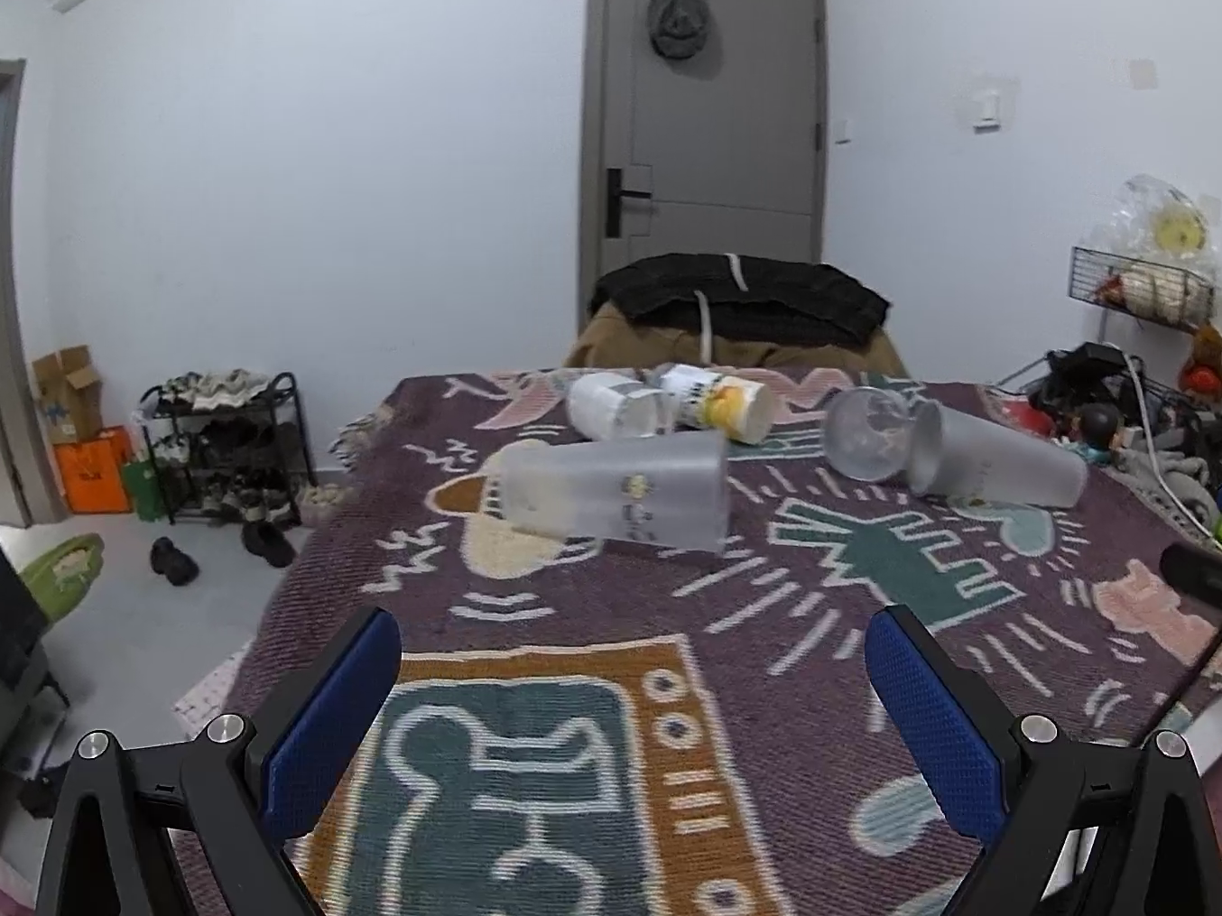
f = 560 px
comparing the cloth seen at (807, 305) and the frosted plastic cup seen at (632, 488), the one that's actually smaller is the frosted plastic cup.
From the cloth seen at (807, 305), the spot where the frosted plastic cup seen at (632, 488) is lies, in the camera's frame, 11.5 in left, 10.2 in down and 20.4 in back.
